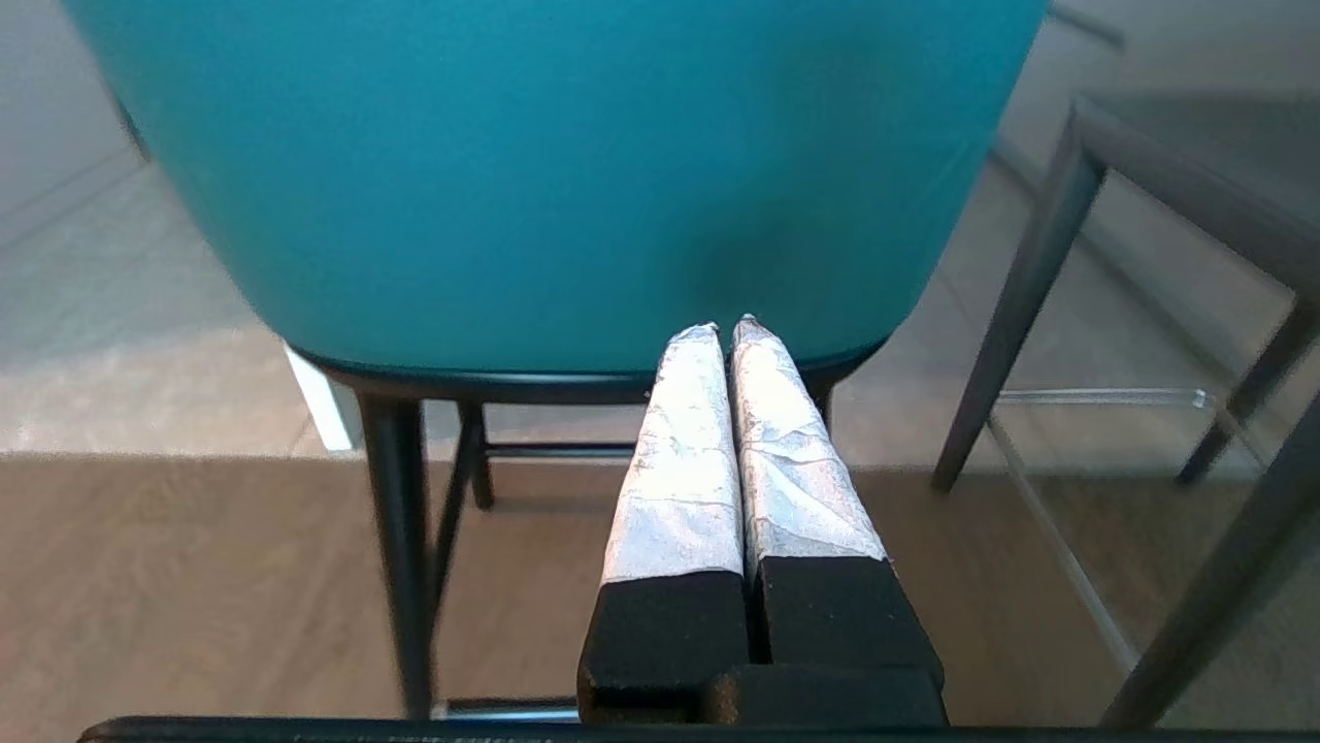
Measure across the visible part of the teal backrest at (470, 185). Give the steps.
True size ≈ 32.2 cm
Opposite edges: (176, 185), (969, 185)
Size in the image = 969 - 176 = 793 px
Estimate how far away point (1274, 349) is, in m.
0.86
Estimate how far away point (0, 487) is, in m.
0.98
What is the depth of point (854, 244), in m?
0.28
